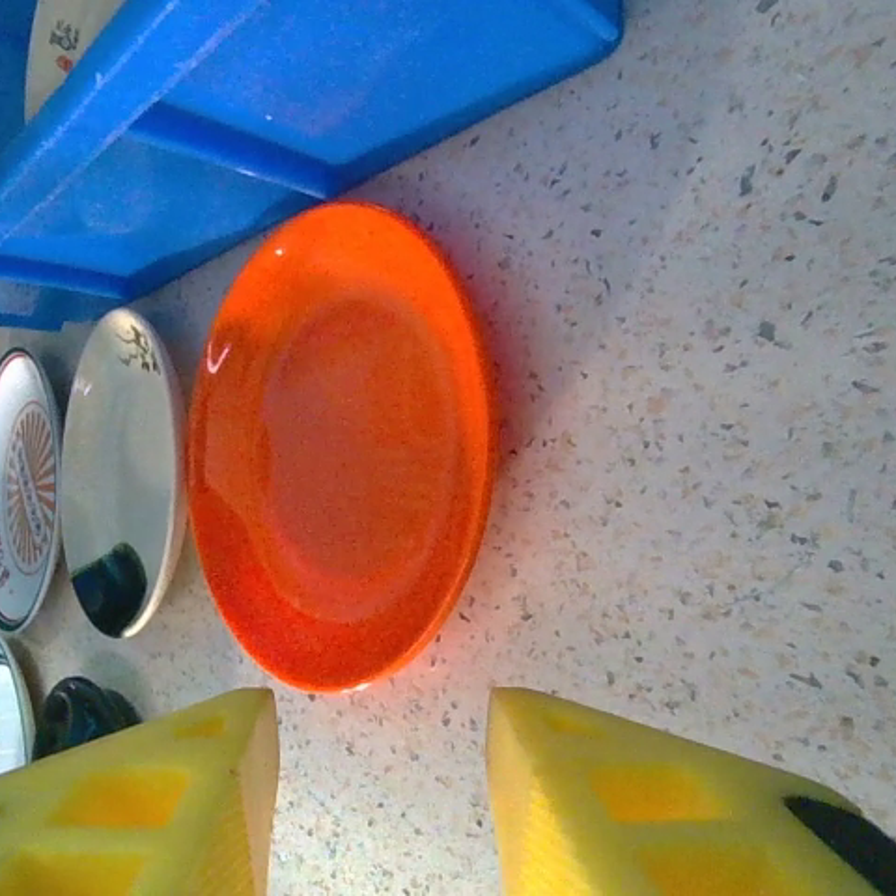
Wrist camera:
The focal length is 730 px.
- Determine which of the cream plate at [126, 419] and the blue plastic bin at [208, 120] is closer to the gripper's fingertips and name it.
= blue plastic bin
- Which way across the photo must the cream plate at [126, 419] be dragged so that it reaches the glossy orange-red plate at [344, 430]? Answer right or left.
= right
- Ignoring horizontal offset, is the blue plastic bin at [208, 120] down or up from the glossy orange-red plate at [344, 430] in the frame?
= up
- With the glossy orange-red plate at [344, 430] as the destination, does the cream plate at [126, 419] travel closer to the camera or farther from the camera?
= closer
